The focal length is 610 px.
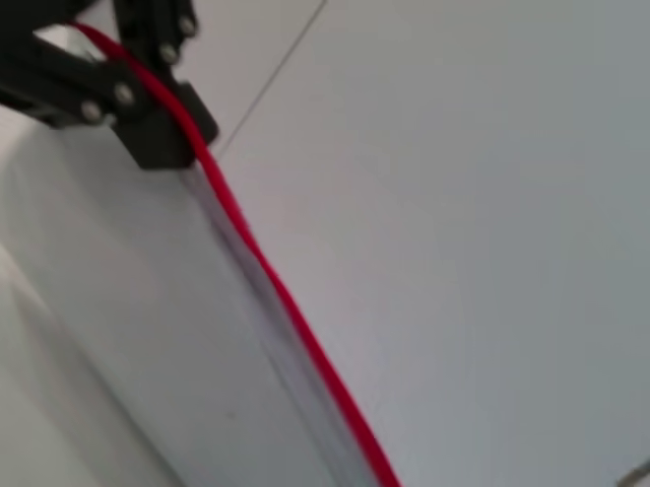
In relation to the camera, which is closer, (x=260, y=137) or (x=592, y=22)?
(x=592, y=22)

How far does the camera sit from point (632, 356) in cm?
29.6

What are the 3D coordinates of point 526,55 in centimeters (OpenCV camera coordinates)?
(11.2, -10.9, 35.6)

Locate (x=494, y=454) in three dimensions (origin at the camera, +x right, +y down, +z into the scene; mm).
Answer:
(86, 112, 331)

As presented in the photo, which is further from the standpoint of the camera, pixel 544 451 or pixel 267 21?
pixel 267 21

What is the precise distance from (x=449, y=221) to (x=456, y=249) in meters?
0.02

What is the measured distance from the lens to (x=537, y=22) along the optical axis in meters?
0.35

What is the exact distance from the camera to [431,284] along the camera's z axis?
1.217 feet

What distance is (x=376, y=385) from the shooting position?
0.39 m

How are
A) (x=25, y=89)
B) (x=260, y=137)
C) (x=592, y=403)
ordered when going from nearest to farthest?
(x=25, y=89) → (x=592, y=403) → (x=260, y=137)

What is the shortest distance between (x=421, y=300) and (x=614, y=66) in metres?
0.16

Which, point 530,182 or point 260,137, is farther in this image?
point 260,137

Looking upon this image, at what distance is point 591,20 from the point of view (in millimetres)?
333

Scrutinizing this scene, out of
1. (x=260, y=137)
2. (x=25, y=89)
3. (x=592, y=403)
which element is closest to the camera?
(x=25, y=89)

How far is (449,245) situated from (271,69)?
0.22 m

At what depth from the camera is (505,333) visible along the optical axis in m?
0.34

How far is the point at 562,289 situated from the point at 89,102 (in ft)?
0.88

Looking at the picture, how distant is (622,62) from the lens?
31.8 centimetres

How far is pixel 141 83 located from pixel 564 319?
0.854 feet

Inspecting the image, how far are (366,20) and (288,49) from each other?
0.242 ft

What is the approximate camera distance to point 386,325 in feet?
1.27

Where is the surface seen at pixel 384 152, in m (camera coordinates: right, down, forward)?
(0.035, -0.062, 0.411)

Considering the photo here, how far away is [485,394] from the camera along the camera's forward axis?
0.34m
